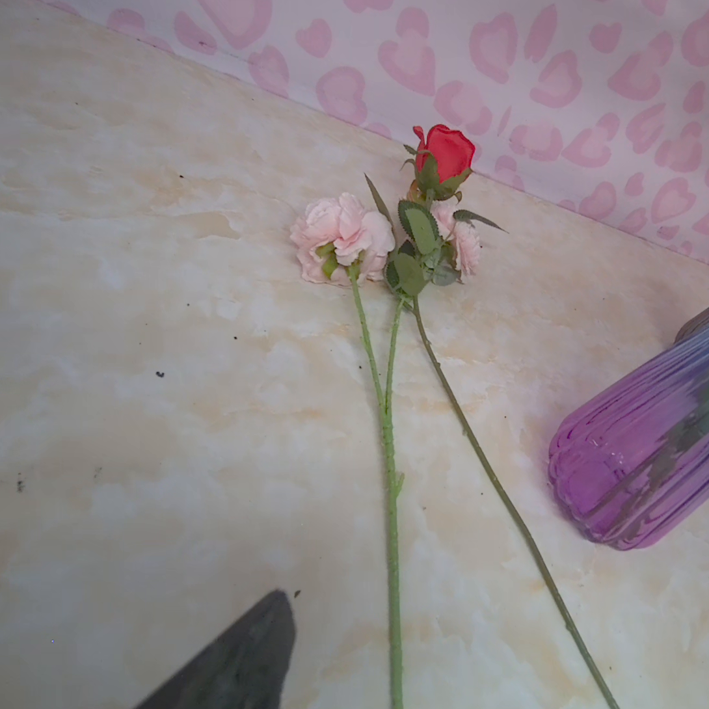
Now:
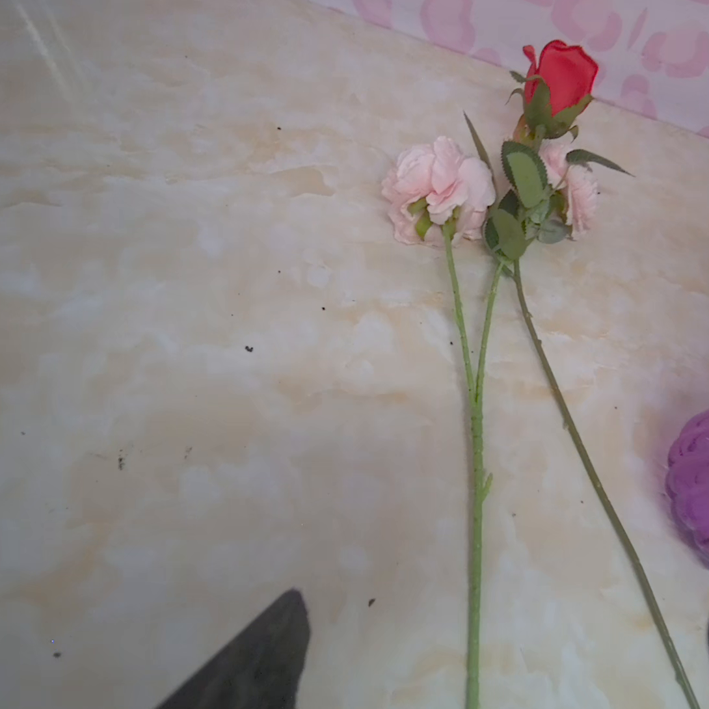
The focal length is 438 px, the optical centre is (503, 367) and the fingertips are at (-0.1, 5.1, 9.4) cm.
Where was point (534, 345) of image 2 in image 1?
[434, 368]
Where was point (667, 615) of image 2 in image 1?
[555, 577]
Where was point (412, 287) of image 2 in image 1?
[321, 319]
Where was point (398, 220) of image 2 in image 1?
[306, 262]
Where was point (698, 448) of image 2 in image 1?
[568, 439]
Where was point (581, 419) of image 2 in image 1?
[477, 427]
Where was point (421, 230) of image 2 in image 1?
[328, 271]
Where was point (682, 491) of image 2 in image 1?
[559, 476]
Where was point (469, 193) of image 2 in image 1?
[372, 240]
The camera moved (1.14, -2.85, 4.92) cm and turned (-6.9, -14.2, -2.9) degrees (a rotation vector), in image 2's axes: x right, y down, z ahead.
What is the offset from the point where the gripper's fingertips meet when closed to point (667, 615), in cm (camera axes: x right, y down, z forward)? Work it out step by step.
In image 1: (555, 577)
Lens distortion: small
Corrected for the turn = (555, 577) rotated by (6.9, 14.2, 2.9) degrees = (655, 530)
Parallax in y = 530 − 615 = -85 px
Pixels from centre = 530 − 367 = 163 px
Depth = (focal length × move down − pixels from centre × move ahead) / parallax = (438 × (-2.85) − 163 × 4.92) / (-85) = (-1248.3 − 801.96) / (-85) = -2050.26 / (-85) = 24.1 cm
Right of the camera ≈ 9.1 cm
Down from the camera ≈ 12.8 cm
From the fingertips = (right, down, depth) − fingertips = (9.1, 12.8, 24.1) − (-0.1, 5.1, 9.4) = (9.2, 7.7, 14.7) cm
Would closing now pinch that exact spot? no
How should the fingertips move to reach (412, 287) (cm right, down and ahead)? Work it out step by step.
In image 1: (321, 319)
Lens distortion: small
Corrected for the turn = (321, 319) rotated by (6.9, 14.2, 2.9) degrees = (440, 263)
Parallax in x = 440 − 412 = 28 px
Pixels from centre = 440 − 503 = -63 px
Depth = (focal length × move right − pixels from centre × move ahead) / parallax = (438 × 1.14 − (-63) × 4.92) / 28 = (499.32 − (-309.96)) / 28 = 809.28 / 28 = 28.9 cm
Right of the camera ≈ -6.0 cm
Down from the camera ≈ -5.0 cm
From the fingertips = (right, down, depth) − fingertips = (-6.0, -5.0, 28.9) − (-0.1, 5.1, 9.4) = (-5.9, -10.1, 19.5) cm
Would closing now pinch that exact spot? no
